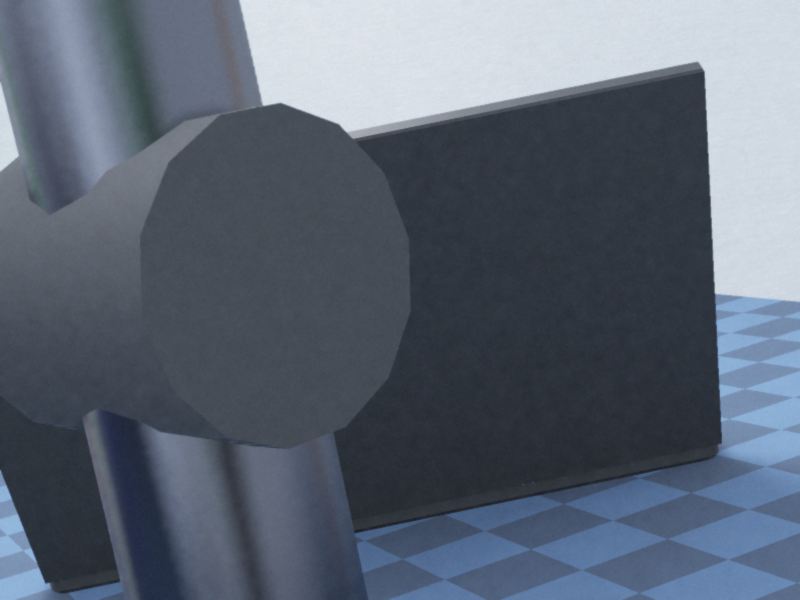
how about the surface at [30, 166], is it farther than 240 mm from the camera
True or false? true
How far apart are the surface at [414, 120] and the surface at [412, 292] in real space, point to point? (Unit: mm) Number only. 76
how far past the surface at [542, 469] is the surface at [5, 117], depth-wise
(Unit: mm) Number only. 2359
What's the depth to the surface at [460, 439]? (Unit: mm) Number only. 707
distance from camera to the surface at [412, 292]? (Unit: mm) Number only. 659
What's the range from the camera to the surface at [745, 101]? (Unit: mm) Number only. 3070
